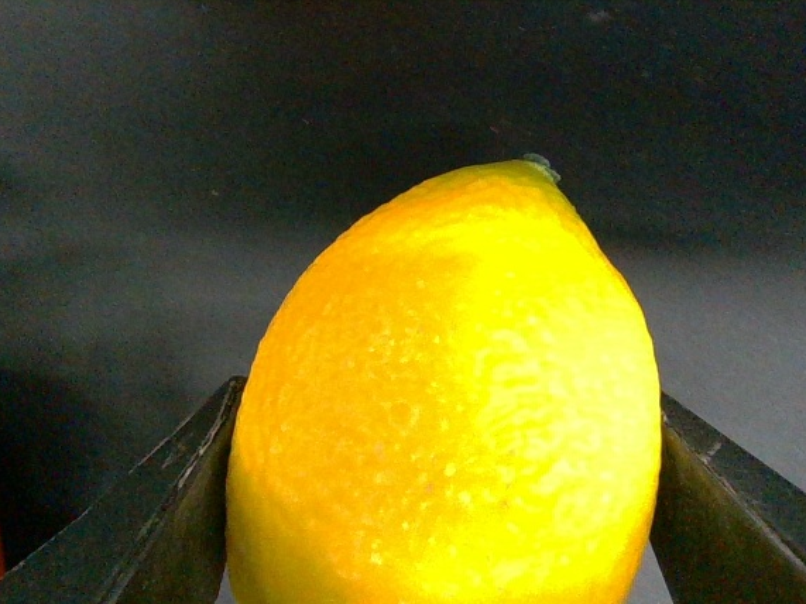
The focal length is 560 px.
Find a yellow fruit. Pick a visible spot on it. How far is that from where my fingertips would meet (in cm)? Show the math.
Where the fingertips would meet: pixel (426, 398), depth ≈ 10.0 cm
Yellow fruit: pixel (446, 441), depth ≈ 6.3 cm
Forward = object depth − fingertip depth = 6.3 − 10.0 = -3.7 cm
Right of the fingertips ≈ -0.1 cm
Down from the fingertips ≈ -0.3 cm
Straight-line distance = √(forward² + right² + down²) = √((-3.7)² + (-0.1)² + (-0.3)²) = 3.7 cm
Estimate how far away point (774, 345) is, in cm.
11.3
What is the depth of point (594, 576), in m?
0.065
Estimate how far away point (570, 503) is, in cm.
6.3
